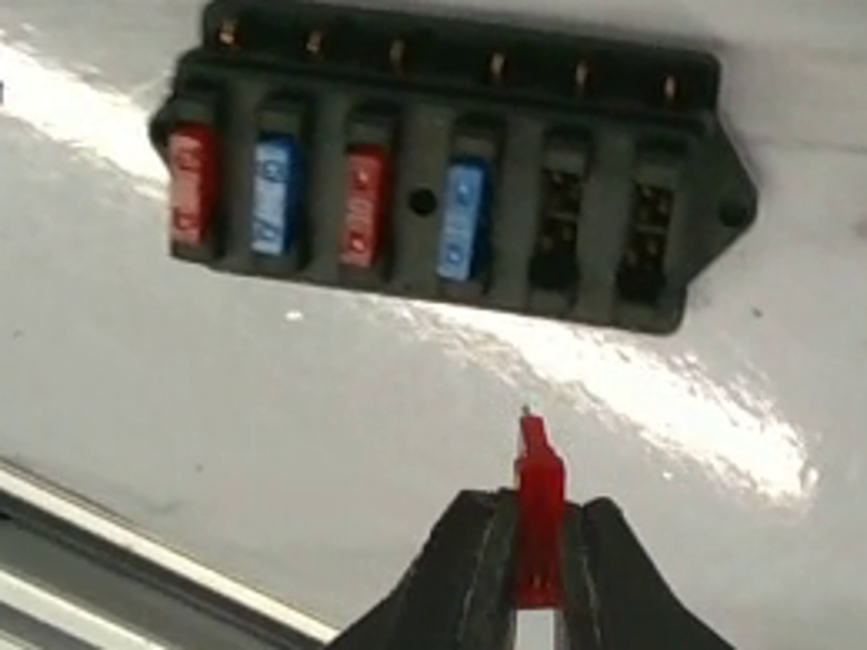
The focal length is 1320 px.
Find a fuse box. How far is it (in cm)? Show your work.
Location: (355, 148)
Edges: (154, 120), (756, 202)
Size in pixels = √((756 − 154)² + (202 − 120)²) = 608 px
Physical size ≈ 10.6 cm
Depth = focal length × physical size / size in pixels = 1320 × 10.6 / 608 = 23.0 cm
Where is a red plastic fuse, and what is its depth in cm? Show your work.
Location: (191, 155)
Edges: (191, 125), (191, 245)
Size in pixels = 245 − 125 = 120 px
Physical size ≈ 2.0 cm
Depth = focal length × physical size / size in pixels = 1320 × 2.0 / 120 = 22.0 cm
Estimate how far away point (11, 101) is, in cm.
25.5
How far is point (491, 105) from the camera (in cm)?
21.9
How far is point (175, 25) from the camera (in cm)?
24.6
